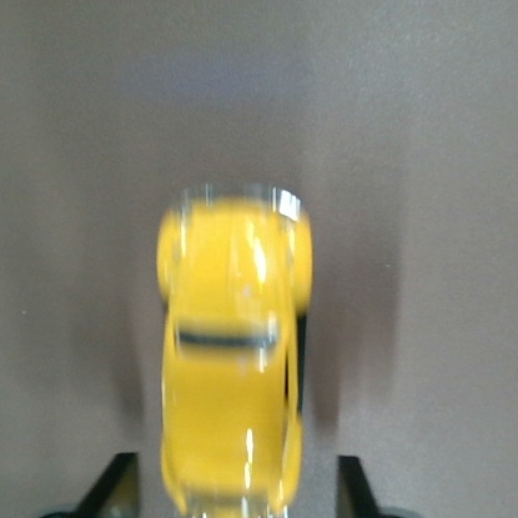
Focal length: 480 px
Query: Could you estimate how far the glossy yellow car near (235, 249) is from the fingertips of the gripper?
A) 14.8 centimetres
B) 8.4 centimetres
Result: B
